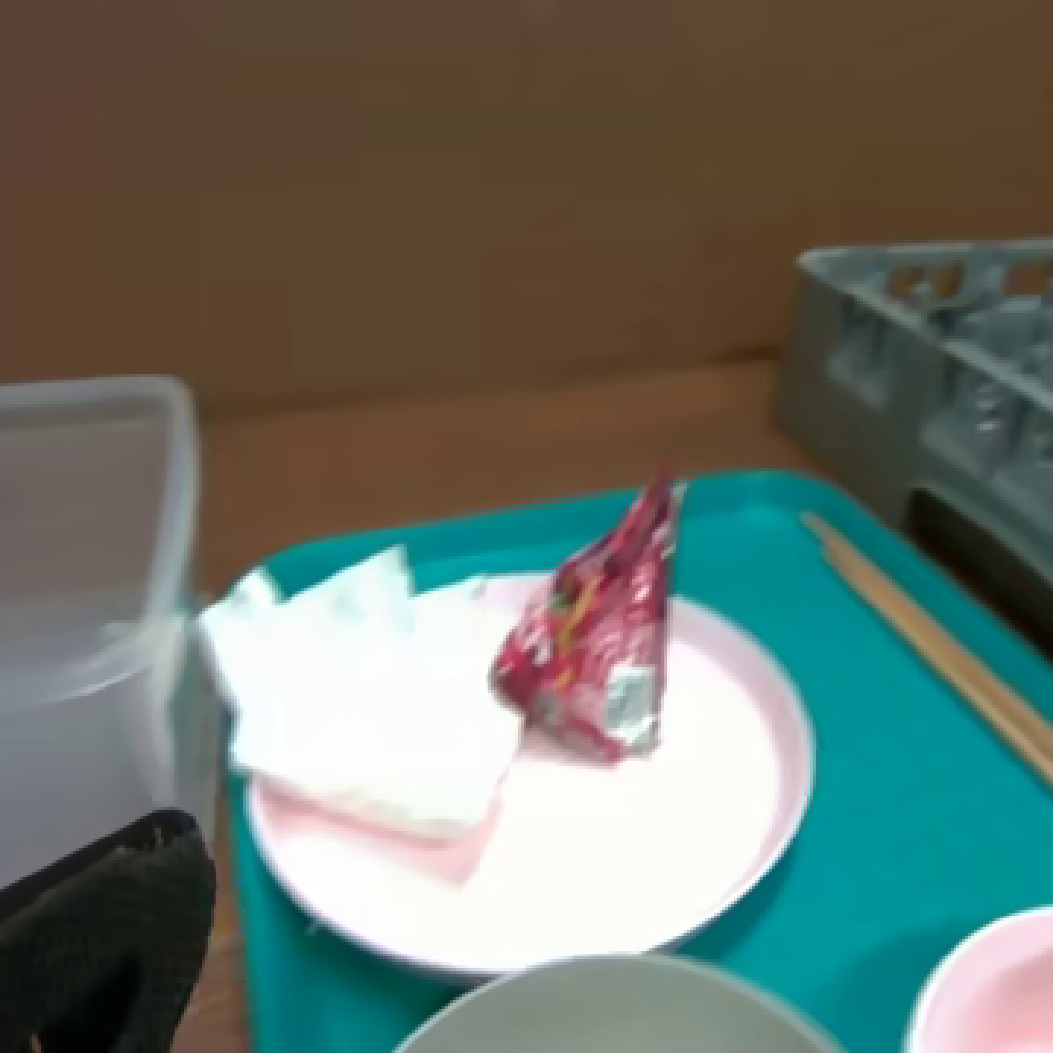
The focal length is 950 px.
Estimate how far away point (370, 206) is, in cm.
54.9
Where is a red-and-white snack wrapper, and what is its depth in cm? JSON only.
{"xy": [580, 671], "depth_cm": 34.4}
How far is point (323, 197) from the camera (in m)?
0.54
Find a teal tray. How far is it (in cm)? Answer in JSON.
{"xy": [937, 846], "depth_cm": 31.9}
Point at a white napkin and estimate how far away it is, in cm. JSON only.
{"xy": [378, 729], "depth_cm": 30.4}
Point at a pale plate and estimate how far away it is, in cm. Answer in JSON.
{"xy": [618, 852], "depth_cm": 30.5}
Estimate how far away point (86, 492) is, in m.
0.36
